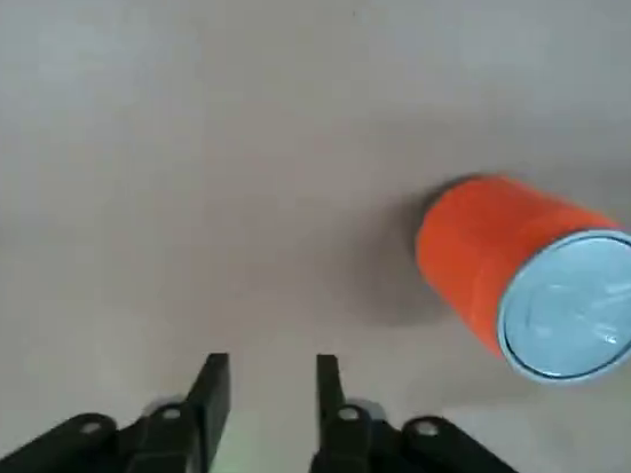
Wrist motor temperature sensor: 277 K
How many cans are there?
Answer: There is one can.
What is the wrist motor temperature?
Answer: The wrist motor temperature is 277 K.
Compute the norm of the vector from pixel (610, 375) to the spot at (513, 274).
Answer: 46.6 cm
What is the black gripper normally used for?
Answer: It is normally used for grasping and holding objects.
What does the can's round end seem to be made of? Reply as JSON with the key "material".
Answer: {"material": "metal"}
